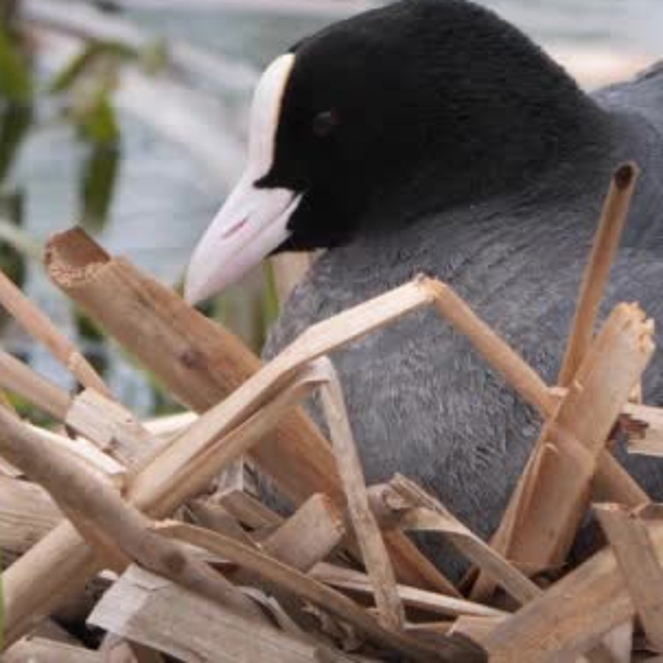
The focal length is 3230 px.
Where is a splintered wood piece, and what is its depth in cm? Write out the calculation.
Location: (222, 366)
Edge pixels: (51, 239), (454, 589)
Span in pixels = √((454 − 51)² + (589 − 239)²) = 534 px
Actual span ≈ 9.8 cm
Distance from the camera = focal length × actual span / span in pixels = 3230 × 9.8 / 534 = 59.3 cm
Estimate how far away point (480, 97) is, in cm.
72.6
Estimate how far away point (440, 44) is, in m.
0.725
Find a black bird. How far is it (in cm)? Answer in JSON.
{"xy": [528, 213], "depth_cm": 71.2}
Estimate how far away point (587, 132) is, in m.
0.722
